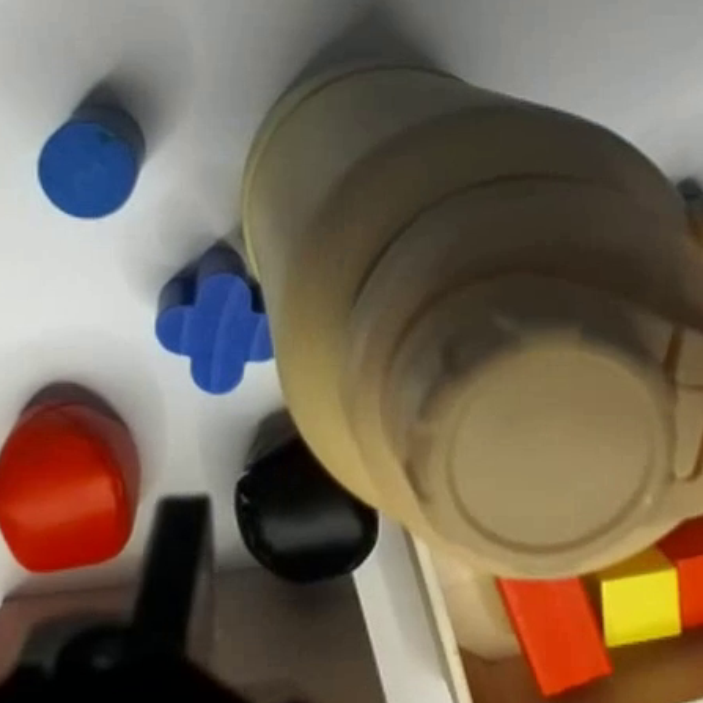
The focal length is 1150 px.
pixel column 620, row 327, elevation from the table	262 mm
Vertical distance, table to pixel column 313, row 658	64 mm
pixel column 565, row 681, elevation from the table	47 mm
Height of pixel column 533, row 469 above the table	267 mm
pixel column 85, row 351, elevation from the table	0 mm
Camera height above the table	424 mm
